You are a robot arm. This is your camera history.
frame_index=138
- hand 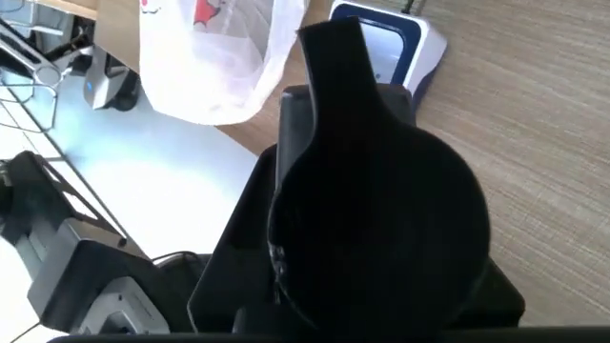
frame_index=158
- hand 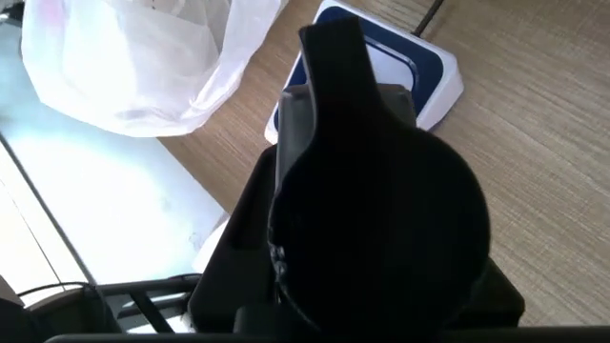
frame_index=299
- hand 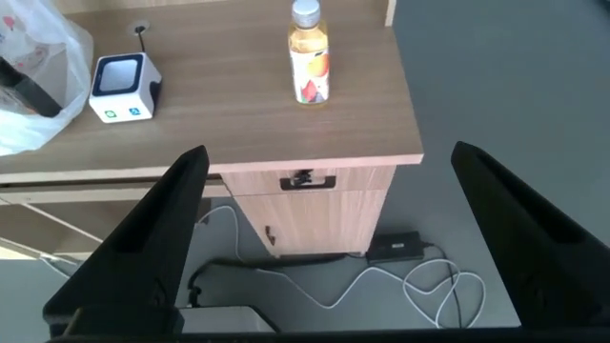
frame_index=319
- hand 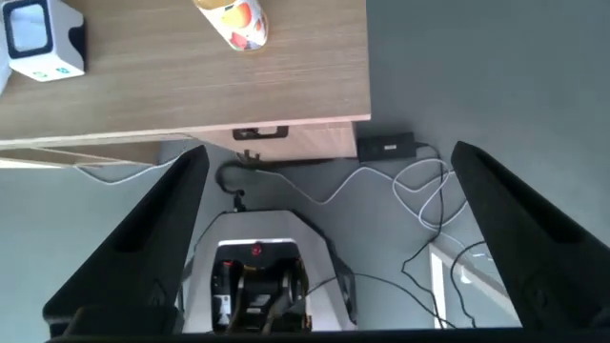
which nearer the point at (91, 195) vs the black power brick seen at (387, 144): the black power brick seen at (387, 144)
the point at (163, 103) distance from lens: 50.9 centimetres
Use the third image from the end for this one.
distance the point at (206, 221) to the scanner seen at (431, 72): 119.0 centimetres
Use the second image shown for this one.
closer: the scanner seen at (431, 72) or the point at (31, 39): the scanner seen at (431, 72)
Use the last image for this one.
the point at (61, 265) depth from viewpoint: 131.3 centimetres
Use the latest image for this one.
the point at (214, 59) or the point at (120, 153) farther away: the point at (120, 153)
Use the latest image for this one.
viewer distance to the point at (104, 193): 131.6 centimetres
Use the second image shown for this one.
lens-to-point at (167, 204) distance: 132.9 centimetres
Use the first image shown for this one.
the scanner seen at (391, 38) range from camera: 25.5 centimetres
